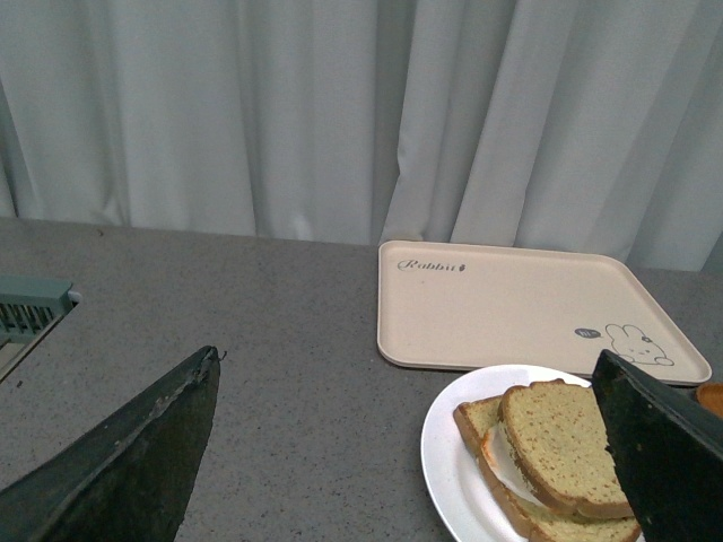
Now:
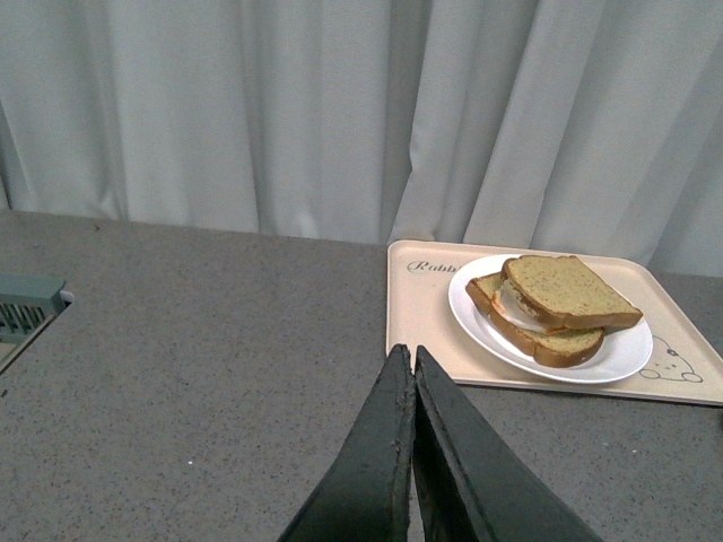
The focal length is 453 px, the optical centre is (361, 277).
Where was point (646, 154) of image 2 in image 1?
[619, 155]
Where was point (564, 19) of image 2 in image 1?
[536, 32]
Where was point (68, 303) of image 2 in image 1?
[75, 303]
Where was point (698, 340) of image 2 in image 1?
[671, 328]
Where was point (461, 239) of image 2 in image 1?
[448, 239]
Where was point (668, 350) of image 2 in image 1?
[643, 338]
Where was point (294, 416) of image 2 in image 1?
[291, 400]
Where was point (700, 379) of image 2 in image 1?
[672, 363]
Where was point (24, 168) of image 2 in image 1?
[31, 177]
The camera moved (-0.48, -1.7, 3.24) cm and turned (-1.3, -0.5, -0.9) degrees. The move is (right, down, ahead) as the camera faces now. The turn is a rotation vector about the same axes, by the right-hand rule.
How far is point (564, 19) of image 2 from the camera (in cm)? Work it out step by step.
In image 1: (536, 32)
Lens distortion: small
With the camera's turn undone = (536, 32) rotated by (1.3, 0.5, 0.9) degrees = (547, 21)
Parallax in x = 547 − 564 = -17 px
Pixels from centre = 547 − 361 = 186 px
Depth = (focal length × move right − pixels from centre × move ahead) / parallax = (453 × (-0.48) − 186 × 3.24) / (-17) = (-217.44 − 602.64) / (-17) = -820.08 / (-17) = 48.2 cm
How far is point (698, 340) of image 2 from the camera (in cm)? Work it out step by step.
In image 1: (671, 328)
Lens distortion: small
With the camera's turn undone = (671, 328) rotated by (1.3, 0.5, 0.9) degrees = (675, 323)
Parallax in x = 675 − 698 = -23 px
Pixels from centre = 675 − 361 = 314 px
Depth = (focal length × move right − pixels from centre × move ahead) / parallax = (453 × (-0.48) − 314 × 3.24) / (-23) = (-217.44 − 1017.36) / (-23) = -1234.8 / (-23) = 53.7 cm
